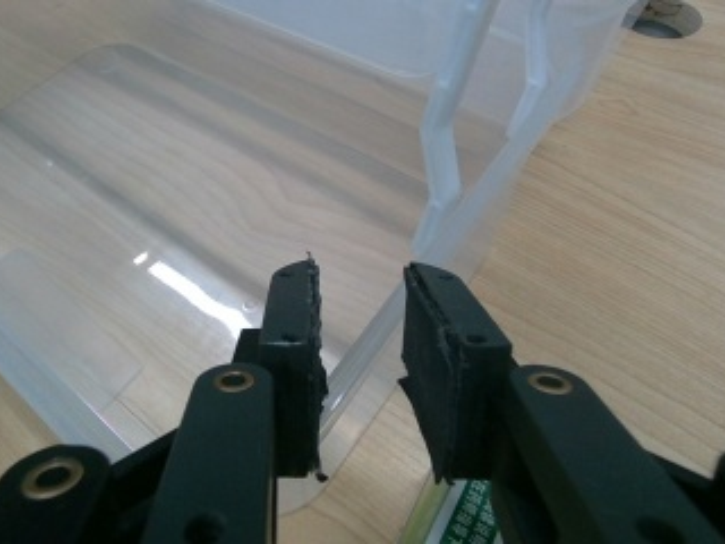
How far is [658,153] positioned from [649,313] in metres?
0.10

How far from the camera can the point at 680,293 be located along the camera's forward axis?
0.750ft

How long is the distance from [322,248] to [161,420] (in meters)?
0.11

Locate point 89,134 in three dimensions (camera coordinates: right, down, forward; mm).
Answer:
(-167, -84, 286)

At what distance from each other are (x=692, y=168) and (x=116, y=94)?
0.34 metres

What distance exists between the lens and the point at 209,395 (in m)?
0.07

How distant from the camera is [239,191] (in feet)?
0.86

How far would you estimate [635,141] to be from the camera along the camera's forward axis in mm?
279

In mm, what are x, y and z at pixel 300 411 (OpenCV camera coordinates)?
(-10, 22, 78)

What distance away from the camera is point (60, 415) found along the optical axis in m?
0.19

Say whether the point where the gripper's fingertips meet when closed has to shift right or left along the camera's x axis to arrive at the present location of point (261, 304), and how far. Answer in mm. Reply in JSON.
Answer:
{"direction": "left", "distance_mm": 45}

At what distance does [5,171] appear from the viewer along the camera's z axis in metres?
0.27

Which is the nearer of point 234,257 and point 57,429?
point 57,429

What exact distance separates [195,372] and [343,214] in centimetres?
10.6

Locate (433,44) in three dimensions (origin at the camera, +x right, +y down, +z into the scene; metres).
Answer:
(0.044, -0.142, 0.312)

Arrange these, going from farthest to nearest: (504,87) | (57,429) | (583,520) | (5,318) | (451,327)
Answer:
(504,87), (5,318), (57,429), (451,327), (583,520)

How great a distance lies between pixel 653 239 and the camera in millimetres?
244

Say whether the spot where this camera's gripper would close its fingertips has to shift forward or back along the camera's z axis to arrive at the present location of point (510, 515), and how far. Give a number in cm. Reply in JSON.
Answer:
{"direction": "back", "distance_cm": 4.4}

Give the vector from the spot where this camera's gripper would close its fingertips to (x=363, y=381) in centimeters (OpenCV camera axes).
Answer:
(0.1, 3.9, 9.0)

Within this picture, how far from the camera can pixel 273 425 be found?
0.203 ft

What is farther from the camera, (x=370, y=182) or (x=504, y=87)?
(x=504, y=87)

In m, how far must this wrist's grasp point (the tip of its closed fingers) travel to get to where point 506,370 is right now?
0.04

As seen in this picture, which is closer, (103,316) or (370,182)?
(103,316)

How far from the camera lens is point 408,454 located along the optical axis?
0.19m

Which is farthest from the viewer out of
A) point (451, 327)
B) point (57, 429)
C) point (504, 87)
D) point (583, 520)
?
point (504, 87)

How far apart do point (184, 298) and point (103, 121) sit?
0.15 meters

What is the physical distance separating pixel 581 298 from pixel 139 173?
0.776 feet
